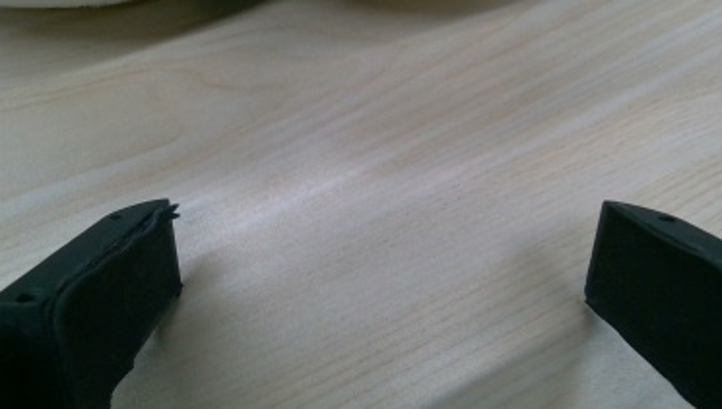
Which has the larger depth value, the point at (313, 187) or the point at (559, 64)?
The point at (559, 64).
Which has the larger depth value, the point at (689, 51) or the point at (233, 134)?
The point at (689, 51).
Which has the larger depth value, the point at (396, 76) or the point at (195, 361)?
The point at (396, 76).
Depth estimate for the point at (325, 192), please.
Approx. 11.1 cm.
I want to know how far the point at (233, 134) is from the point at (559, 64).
Approx. 10.2 cm.
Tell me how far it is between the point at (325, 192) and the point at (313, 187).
Approx. 0.4 cm.
